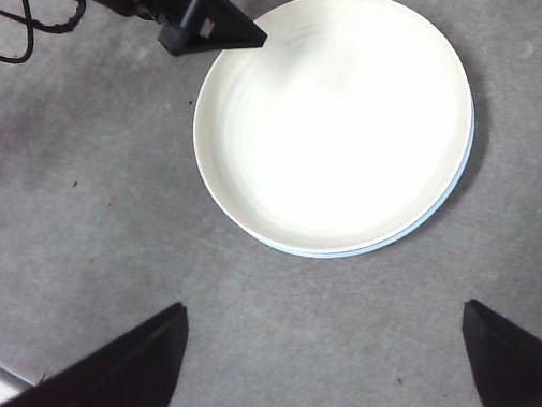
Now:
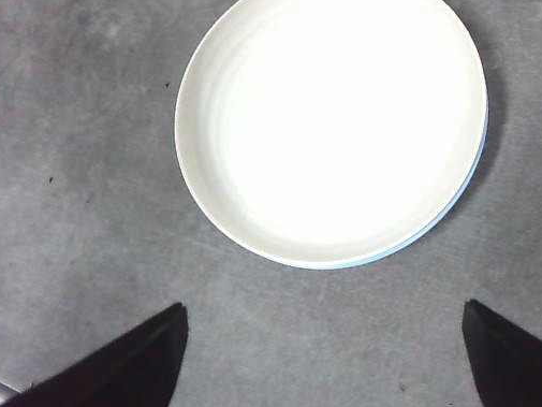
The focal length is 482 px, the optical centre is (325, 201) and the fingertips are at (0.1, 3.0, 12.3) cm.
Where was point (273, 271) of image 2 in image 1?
[281, 271]
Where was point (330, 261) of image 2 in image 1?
[338, 248]
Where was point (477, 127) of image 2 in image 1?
[462, 140]
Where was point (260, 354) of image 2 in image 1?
[266, 348]
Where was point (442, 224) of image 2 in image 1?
[438, 232]
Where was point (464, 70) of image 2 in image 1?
[453, 90]
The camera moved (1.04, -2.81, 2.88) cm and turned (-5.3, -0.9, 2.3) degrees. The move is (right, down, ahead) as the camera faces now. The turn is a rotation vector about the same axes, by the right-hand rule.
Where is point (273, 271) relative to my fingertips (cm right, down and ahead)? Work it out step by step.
In image 1: (281, 271)
Lens distortion: small
Corrected for the turn = (281, 271) rotated by (5.3, 0.9, -2.3) degrees = (291, 227)
Shift in y = 227 - 271 = -44 px
Pixels from centre = 227 - 201 = 26 px
Depth = (focal length · move down - pixels from centre · move ahead) / shift = (482 · (-2.81) - 26 · 2.88) / (-44) = (-1354.42 - 74.88) / (-44) = -1429.3 / (-44) = 32.5 cm
Right of the camera = (x - centre x) · depth / focal length = (273 - 325) · 32.5 / 482 = -3.5 cm
Down from the camera = (y - centre y) · depth / focal length = (271 - 201) · 32.5 / 482 = 4.7 cm
Offset = (right, down, depth) - fingertips = (-3.5, 4.7, 32.5) - (0.1, 3.0, 12.3) = (-3.6, 1.7, 20.2) cm
Between the fingers? no
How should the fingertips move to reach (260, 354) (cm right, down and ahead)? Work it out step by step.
In image 1: (266, 348)
Lens distortion: small
Corrected for the turn = (266, 348) rotated by (5.3, 0.9, -2.3) degrees = (280, 302)
Shift in y = 302 - 354 = -52 px
Pixels from centre = 302 - 201 = 101 px
Depth = (focal length · move down - pixels from centre · move ahead) / shift = (482 · (-2.81) - 101 · 2.88) / (-52) = (-1354.42 - 290.88) / (-52) = -1645.3 / (-52) = 31.6 cm
Right of the camera = (x - centre x) · depth / focal length = (260 - 325) · 31.6 / 482 = -4.3 cm
Down from the camera = (y - centre y) · depth / focal length = (354 - 201) · 31.6 / 482 = 10.0 cm
Offset = (right, down, depth) - fingertips = (-4.3, 10.0, 31.6) - (0.1, 3.0, 12.3) = (-4.4, 7.0, 19.3) cm
Between the fingers? no
